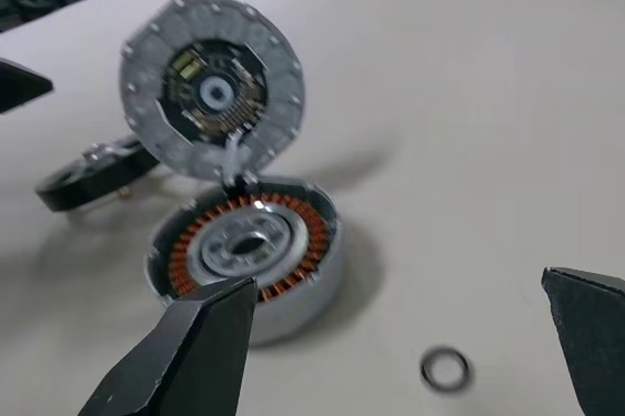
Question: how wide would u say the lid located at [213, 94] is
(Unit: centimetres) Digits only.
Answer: 9

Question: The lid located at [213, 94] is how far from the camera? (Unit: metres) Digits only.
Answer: 0.23

